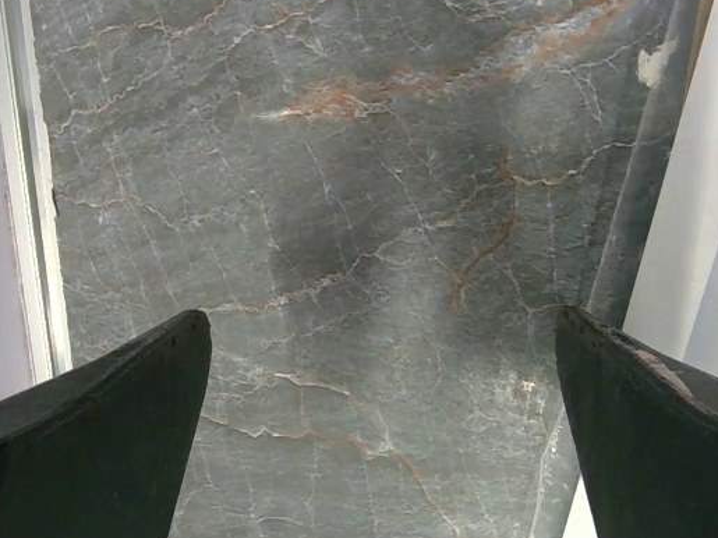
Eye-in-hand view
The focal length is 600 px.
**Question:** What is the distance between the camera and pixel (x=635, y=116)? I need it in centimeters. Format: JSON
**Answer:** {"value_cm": 13.1}

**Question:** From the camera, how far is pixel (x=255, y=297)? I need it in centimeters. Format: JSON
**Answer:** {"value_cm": 18.6}

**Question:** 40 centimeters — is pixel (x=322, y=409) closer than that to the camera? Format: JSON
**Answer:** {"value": true}

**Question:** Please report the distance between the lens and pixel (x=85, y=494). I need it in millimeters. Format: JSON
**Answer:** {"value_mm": 90}

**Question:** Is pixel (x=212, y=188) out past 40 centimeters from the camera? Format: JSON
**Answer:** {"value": false}

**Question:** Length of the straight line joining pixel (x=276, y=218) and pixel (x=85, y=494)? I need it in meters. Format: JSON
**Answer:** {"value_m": 0.099}

